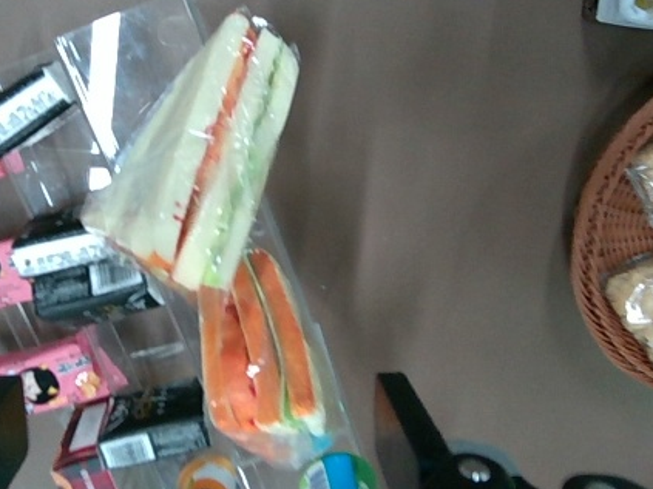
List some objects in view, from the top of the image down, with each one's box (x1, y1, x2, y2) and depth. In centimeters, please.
wrapped white sandwich: [82, 11, 299, 293], 24.4 cm
black small box: [11, 208, 114, 278], 35.5 cm
wrapped orange sandwich: [199, 248, 327, 466], 26.4 cm
black small box: [32, 259, 164, 324], 36.3 cm
black small box: [99, 378, 210, 469], 38.7 cm

